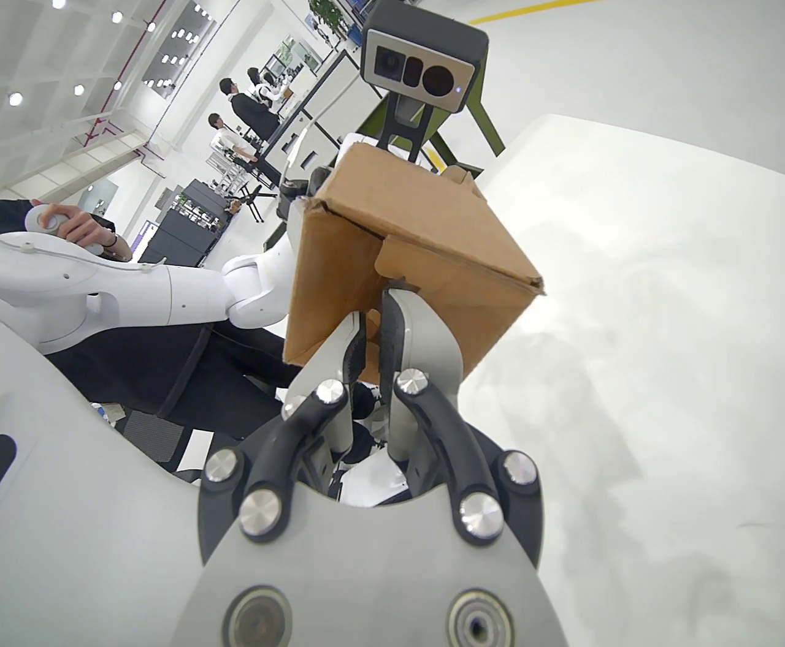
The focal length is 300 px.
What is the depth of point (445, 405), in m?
0.077
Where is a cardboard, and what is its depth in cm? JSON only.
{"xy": [382, 221], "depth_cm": 11.5}
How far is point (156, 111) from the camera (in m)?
4.527
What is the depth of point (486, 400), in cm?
41.5
